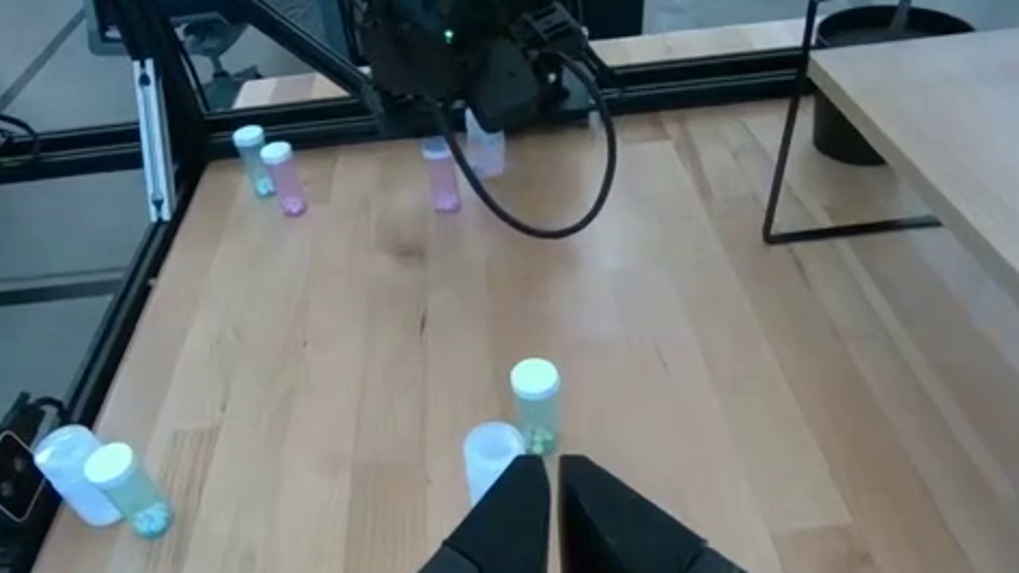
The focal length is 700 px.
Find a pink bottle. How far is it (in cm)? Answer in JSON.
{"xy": [276, 154], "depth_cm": 63.6}
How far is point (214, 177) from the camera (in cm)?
71.5
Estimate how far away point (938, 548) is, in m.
0.364
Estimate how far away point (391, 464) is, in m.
0.438
